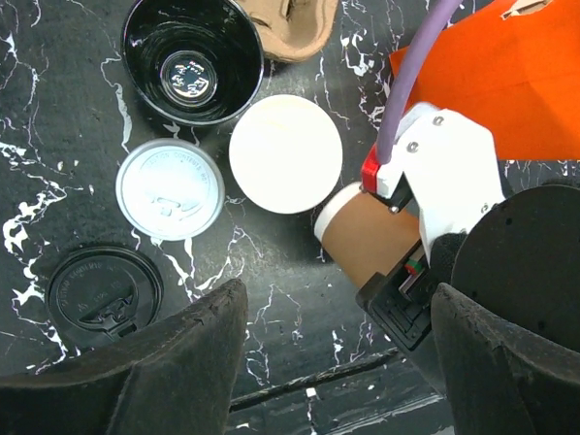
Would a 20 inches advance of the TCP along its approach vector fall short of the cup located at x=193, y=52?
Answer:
nope
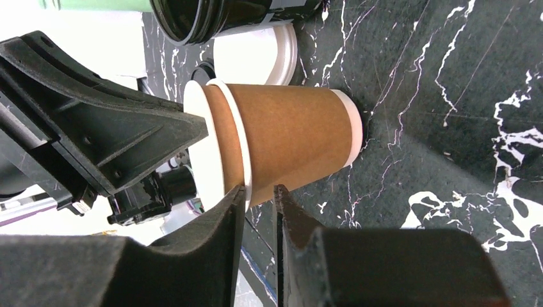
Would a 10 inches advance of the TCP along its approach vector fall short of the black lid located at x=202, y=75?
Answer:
nope
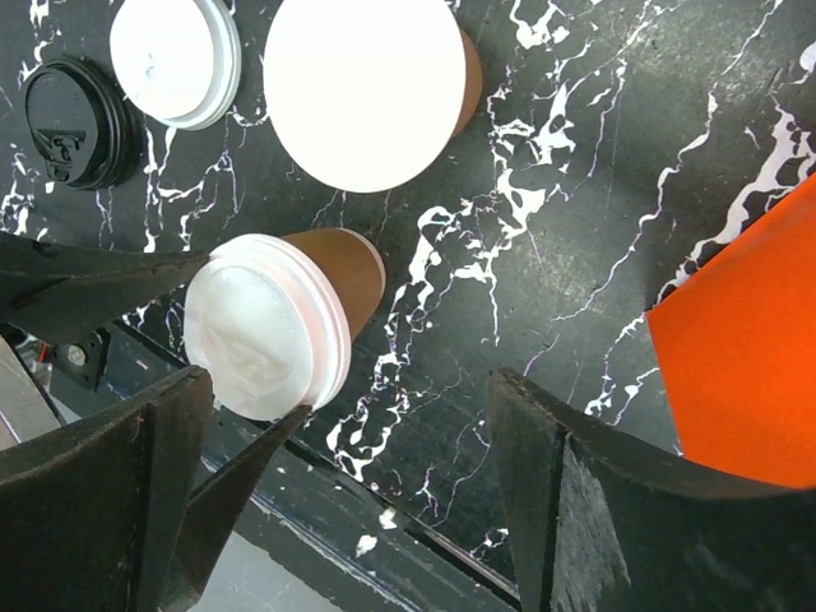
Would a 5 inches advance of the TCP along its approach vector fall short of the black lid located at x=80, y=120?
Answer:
yep
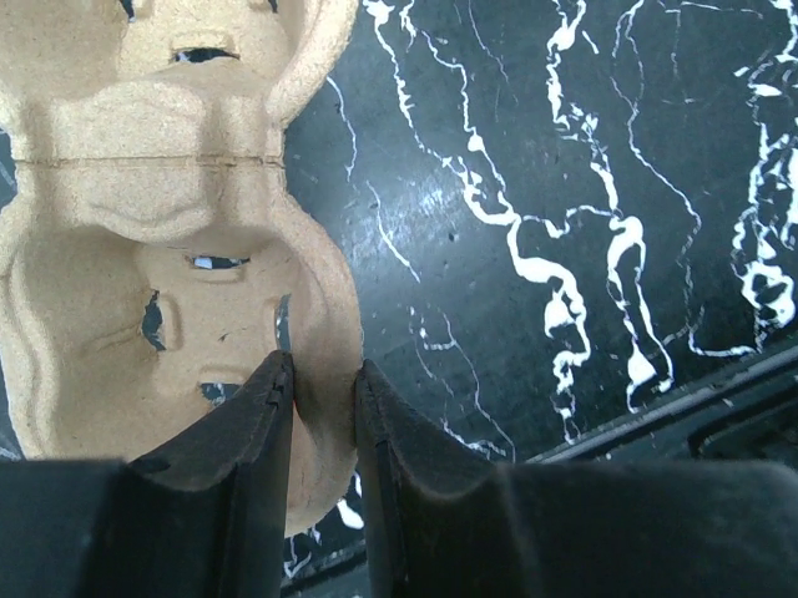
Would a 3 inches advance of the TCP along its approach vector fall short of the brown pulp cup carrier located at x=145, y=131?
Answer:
nope
